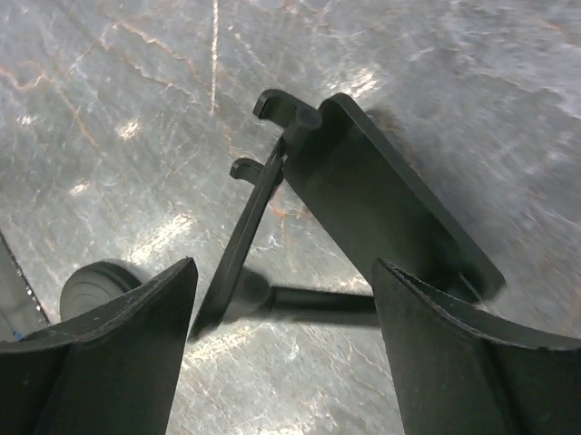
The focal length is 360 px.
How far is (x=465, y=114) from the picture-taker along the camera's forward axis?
6.81 inches

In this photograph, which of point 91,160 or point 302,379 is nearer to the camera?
point 302,379

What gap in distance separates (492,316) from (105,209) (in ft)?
0.953

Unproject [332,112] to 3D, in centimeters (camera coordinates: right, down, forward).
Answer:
(2.0, -4.7, 15.8)

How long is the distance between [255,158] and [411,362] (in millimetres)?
157

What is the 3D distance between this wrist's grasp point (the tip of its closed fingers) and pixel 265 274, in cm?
9.4

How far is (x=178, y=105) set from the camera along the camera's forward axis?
0.795 feet

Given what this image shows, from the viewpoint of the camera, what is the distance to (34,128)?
31.0 centimetres

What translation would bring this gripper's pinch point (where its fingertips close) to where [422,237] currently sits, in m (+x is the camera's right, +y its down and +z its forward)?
(0.060, -0.012, 0.005)

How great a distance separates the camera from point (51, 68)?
0.287m

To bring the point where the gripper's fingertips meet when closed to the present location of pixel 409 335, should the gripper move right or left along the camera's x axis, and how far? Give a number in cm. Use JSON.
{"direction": "right", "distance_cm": 3.8}

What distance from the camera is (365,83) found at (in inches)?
7.45

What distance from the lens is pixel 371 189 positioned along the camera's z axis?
16.1cm

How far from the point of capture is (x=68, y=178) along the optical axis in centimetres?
30.5

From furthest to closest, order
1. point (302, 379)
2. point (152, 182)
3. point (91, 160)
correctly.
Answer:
point (91, 160) > point (152, 182) > point (302, 379)

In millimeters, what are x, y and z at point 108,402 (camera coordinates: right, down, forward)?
(-39, 40, 77)

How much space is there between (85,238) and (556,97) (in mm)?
345

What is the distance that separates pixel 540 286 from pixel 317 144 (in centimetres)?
13.1

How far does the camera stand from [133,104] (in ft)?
0.848

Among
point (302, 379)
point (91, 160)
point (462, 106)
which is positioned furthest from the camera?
point (91, 160)

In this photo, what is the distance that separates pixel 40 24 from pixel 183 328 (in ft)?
0.966

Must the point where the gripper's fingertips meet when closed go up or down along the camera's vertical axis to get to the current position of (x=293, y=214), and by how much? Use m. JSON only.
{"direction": "up", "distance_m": 0.023}

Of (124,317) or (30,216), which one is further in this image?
(30,216)

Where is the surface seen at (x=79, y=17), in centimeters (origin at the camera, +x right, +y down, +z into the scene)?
(-15.7, -15.1, 26.3)

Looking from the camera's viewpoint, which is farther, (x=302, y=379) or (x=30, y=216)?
(x=30, y=216)

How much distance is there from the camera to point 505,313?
183 mm

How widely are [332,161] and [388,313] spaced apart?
7.5 cm
